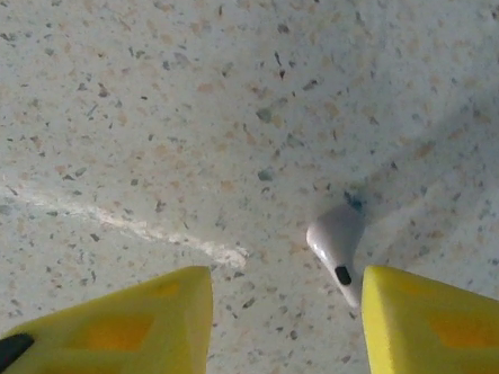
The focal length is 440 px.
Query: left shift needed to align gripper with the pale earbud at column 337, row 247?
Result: no
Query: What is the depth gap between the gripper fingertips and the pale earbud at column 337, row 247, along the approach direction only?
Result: Estimated 2.7 centimetres.
